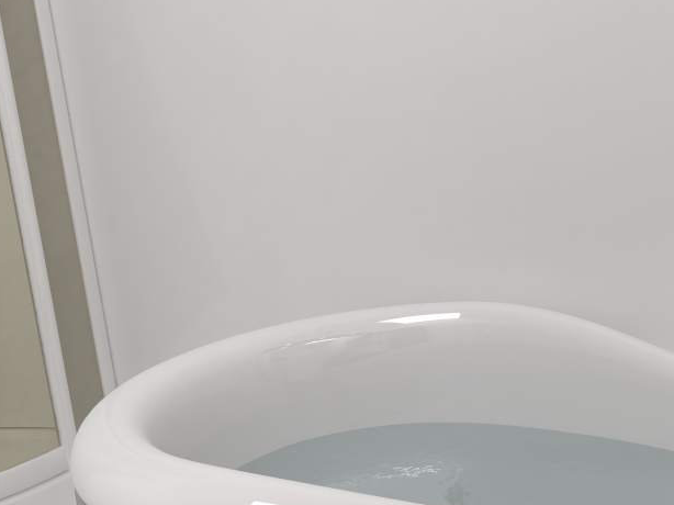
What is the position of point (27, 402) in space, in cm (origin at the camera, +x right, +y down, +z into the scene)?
(-78, 38, 240)

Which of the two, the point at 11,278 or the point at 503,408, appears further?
the point at 11,278

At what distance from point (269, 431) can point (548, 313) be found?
0.58 metres

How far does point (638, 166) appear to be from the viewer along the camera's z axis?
184 cm

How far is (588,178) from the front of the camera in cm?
189

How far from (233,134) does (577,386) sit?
39.3 inches

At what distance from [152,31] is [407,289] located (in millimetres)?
902

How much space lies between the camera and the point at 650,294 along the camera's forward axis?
1876 millimetres

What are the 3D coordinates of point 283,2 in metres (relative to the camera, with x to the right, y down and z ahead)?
(-0.12, -0.55, 2.16)

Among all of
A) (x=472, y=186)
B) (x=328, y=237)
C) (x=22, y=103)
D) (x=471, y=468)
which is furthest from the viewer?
(x=22, y=103)

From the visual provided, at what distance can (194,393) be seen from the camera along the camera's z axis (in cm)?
175

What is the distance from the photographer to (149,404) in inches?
63.3

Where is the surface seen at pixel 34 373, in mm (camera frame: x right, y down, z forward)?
(-765, 307, 2418)

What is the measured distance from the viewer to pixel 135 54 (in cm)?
241

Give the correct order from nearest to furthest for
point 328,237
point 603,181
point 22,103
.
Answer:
point 603,181
point 328,237
point 22,103

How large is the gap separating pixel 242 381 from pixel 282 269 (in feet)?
1.67

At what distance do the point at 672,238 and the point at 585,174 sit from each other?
20cm

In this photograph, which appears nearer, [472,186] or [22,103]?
[472,186]

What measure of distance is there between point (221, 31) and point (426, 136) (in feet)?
1.89

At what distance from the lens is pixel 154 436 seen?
155 centimetres

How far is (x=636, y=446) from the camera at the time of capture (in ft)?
5.60

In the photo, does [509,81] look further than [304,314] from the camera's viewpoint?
No

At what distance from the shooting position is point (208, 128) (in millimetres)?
2343
